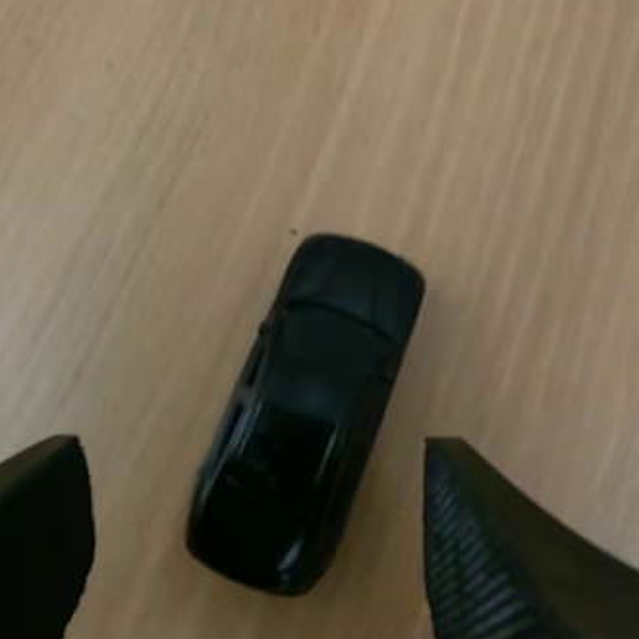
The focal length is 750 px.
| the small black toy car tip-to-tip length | 66mm |
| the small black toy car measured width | 27mm |
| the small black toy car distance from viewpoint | 133mm |
